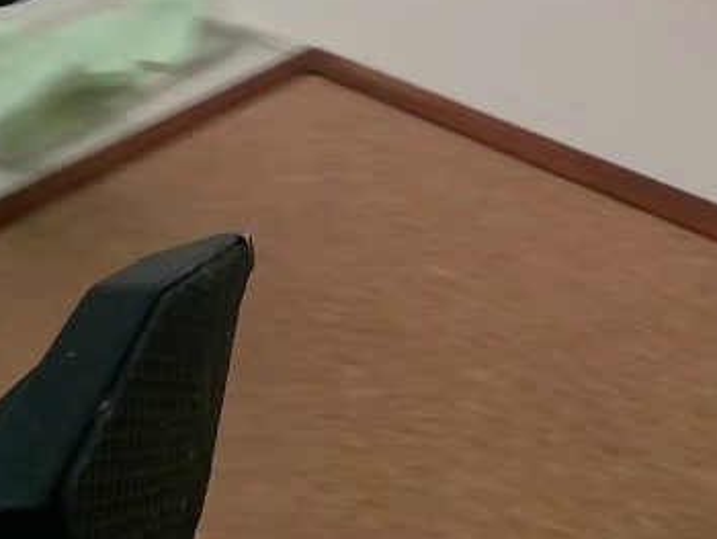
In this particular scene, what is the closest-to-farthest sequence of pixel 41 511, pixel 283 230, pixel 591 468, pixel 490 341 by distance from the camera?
pixel 41 511 → pixel 591 468 → pixel 490 341 → pixel 283 230

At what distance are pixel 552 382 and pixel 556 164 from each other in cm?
12.0

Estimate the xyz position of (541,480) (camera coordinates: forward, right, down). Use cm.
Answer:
(21.2, 4.8, 5.5)

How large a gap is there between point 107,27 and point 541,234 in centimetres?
26.1

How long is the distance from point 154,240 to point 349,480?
0.135m

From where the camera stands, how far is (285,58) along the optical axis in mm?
405

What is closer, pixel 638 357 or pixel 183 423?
pixel 183 423

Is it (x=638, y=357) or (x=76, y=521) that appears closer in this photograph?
(x=76, y=521)

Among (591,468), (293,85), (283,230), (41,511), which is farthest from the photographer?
(293,85)

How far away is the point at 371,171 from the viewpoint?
0.338 meters

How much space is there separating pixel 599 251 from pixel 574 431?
0.084m

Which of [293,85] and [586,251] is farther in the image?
[293,85]

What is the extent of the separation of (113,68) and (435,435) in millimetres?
267

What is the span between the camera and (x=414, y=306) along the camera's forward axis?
0.884 feet

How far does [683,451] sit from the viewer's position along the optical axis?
0.701 feet

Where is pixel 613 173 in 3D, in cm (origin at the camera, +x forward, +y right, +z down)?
(32.0, 10.4, -3.9)

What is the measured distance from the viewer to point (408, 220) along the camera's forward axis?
0.307 metres

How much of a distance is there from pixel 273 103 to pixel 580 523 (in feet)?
0.829

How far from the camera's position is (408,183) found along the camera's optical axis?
328mm

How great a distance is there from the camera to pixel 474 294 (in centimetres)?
27.3

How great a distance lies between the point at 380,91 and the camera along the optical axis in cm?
38.4

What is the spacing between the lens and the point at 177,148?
35.8 centimetres

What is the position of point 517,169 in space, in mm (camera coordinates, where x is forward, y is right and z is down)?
(328, 66, -42)
